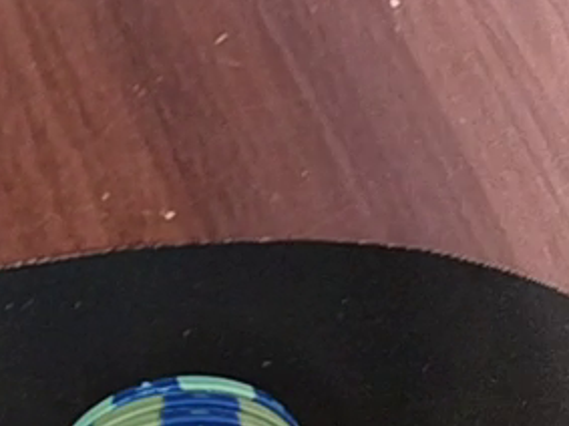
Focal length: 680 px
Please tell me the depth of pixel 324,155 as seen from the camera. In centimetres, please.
16.1 centimetres from the camera.
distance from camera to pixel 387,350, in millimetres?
154 millimetres, roughly.
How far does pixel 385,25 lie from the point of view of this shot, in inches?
It's 7.0 inches away.
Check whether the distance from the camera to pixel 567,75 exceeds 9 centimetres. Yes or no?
yes
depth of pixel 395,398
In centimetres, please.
The camera is 15.2 centimetres from pixel 395,398.
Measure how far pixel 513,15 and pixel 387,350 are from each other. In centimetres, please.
Best guess: 11.7 centimetres.
